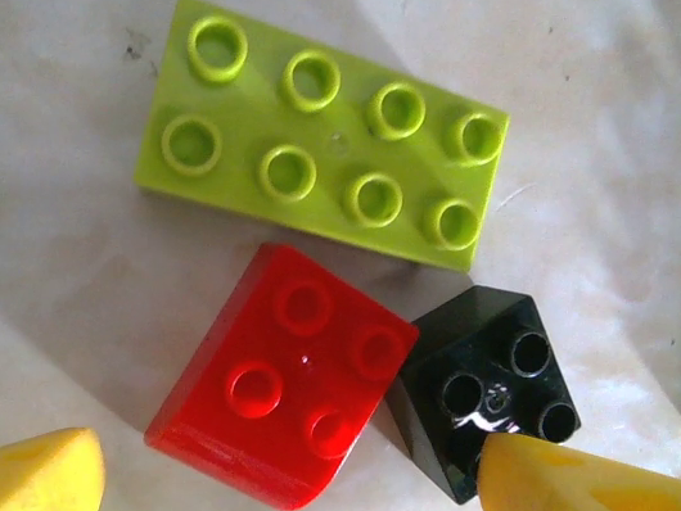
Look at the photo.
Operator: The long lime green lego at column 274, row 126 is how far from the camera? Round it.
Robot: It's 8cm away.
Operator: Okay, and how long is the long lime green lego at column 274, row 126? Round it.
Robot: It measures roughly 6cm.
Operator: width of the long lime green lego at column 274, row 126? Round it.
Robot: Probably around 3cm.
